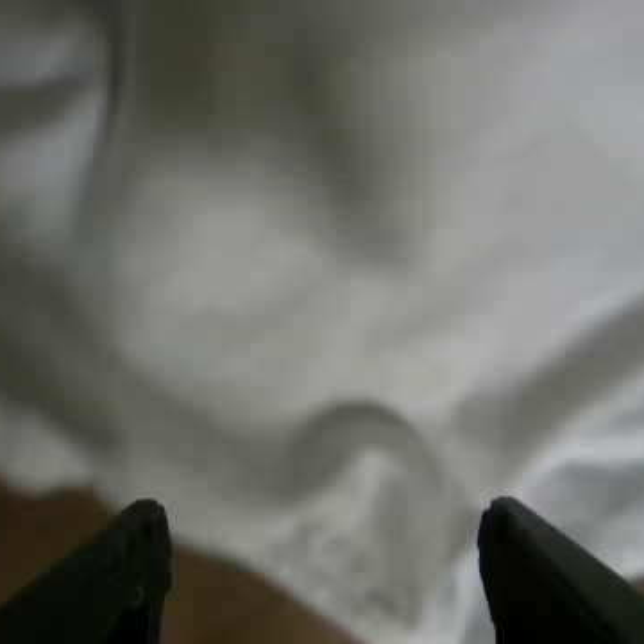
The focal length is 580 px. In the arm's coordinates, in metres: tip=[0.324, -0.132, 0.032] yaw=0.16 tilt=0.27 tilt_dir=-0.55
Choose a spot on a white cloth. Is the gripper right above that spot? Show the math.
White cloth: at (319, 269)
Going straight down, the gripper lands at: (285, 374)
Offset right in the picture ≈ 0.007 m
Offset up in the picture ≈ 0.026 m
Picture right, in the arm's axes = (cos(yaw), sin(yaw)) = (cos(0.16), sin(0.16)) = (0.987, 0.159)
Picture up, in the arm's axes = (-sin(yaw), cos(yaw)) = (-0.159, 0.987)
Move = offset right · picture right + offset up · picture up = 0.007 · (0.987, 0.159) + 0.026 · (-0.159, 0.987) = (0.003, 0.027) m
Goal = tip + move = (0.324, -0.132) + (0.003, 0.027) = (0.327, -0.105) m
Length of the move = √(0.003² + 0.027²) = 0.027 m
Lined up (within 0.02 m)? 0.027 ≥ 0.02, so no
